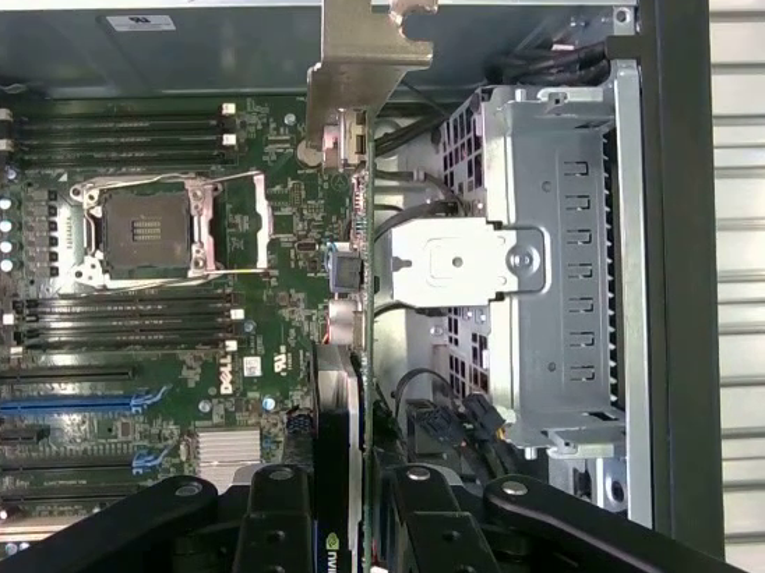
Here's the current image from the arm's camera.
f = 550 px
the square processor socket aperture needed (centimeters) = 5.8
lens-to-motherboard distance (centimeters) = 37.1
